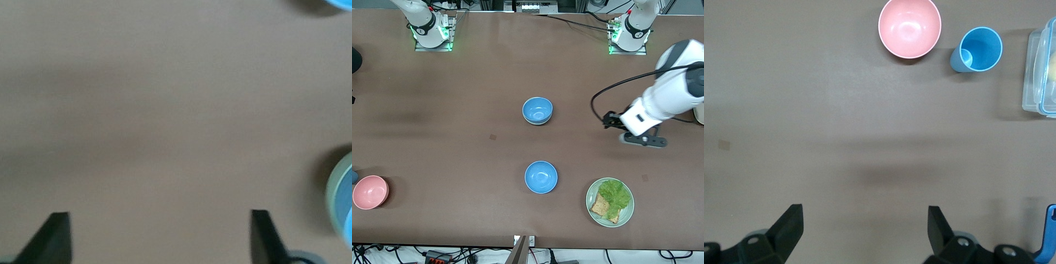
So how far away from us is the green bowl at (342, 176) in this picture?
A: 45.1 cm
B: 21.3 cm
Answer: A
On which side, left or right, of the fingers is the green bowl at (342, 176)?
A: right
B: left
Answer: A
